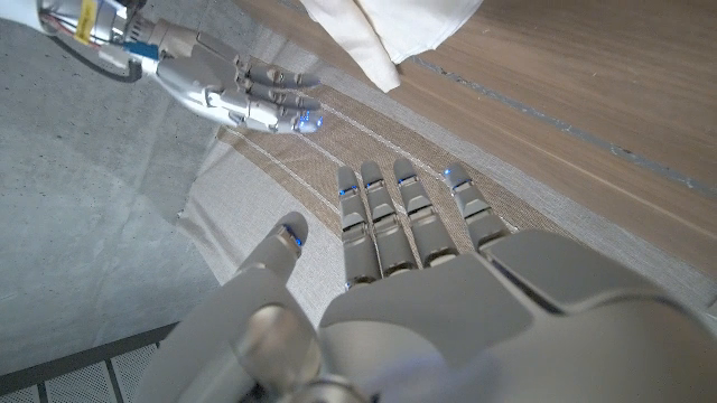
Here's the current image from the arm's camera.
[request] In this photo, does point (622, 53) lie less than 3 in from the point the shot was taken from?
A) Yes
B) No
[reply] B)
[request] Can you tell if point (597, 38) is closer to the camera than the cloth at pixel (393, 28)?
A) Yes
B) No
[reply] A)
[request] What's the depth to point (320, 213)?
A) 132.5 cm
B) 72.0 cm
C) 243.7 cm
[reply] B)
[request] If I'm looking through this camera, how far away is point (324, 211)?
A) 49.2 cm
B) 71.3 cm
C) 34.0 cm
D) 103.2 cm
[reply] B)
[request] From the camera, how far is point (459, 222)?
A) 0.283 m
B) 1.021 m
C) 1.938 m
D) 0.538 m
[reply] D)
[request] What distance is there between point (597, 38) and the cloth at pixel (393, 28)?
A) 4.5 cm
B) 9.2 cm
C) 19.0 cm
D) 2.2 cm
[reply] C)
